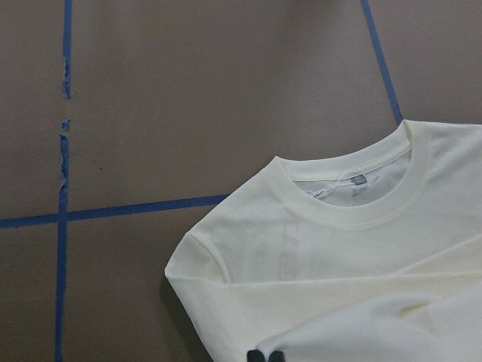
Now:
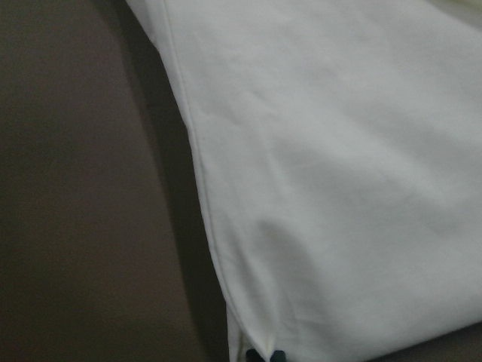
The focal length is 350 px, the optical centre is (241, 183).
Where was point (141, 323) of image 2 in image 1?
out of view
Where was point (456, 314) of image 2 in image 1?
out of view
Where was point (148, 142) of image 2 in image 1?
out of view
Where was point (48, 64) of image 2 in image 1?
[143, 341]
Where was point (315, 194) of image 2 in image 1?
out of view
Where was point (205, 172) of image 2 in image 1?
out of view
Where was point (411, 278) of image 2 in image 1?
out of view
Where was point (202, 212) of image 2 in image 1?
out of view
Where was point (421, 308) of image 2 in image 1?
out of view
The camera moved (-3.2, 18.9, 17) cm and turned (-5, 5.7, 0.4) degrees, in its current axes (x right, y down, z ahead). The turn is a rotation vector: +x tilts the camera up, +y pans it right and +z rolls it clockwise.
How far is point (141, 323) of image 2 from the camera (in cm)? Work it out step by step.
Match in image 1: out of view, so can't triangulate
Estimated depth ≈ 16.0 cm
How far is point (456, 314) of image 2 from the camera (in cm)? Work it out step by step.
Match in image 1: out of view, so can't triangulate
Estimated depth ≈ 17.3 cm
